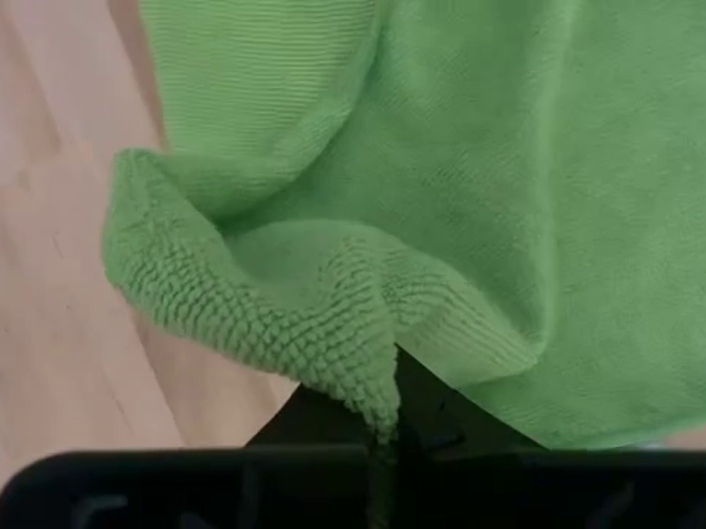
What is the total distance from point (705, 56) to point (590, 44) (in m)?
0.037

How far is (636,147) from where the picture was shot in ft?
0.569

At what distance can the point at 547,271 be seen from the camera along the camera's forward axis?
173 millimetres

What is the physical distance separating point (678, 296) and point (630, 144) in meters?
0.057

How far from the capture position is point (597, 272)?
0.177 metres

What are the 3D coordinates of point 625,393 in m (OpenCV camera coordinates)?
(0.099, 0.047, 0.179)

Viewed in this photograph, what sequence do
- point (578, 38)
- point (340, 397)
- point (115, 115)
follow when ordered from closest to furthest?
1. point (340, 397)
2. point (578, 38)
3. point (115, 115)

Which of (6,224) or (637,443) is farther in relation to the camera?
(6,224)

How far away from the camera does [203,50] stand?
0.607 ft

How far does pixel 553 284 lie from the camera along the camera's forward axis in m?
0.175

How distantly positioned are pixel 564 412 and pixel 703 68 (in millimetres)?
128

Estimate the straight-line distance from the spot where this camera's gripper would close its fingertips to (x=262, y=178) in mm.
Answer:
84

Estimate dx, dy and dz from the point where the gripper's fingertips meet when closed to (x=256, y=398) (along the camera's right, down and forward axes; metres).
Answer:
(-0.047, 0.041, 0.100)

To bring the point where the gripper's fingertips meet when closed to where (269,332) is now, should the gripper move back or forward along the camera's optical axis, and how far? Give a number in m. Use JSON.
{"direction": "back", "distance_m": 0.022}

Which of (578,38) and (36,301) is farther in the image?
(36,301)

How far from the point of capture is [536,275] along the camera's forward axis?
0.562 ft

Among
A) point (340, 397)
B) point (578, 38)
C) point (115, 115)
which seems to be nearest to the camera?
point (340, 397)

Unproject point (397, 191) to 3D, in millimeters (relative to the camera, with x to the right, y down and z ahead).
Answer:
(17, -28, 183)

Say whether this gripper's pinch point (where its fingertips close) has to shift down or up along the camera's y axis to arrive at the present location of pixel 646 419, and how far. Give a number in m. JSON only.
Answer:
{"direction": "down", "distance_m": 0.038}

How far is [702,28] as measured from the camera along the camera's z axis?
168mm

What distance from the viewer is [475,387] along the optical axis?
177 mm

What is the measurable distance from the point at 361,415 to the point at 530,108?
0.464 feet

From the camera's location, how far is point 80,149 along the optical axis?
20.7 cm

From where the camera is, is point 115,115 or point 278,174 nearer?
point 278,174

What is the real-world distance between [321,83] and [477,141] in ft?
0.202

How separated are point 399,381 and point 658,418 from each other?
0.483ft

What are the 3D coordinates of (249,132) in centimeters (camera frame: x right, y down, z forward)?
(-4.1, -5.2, 18.5)
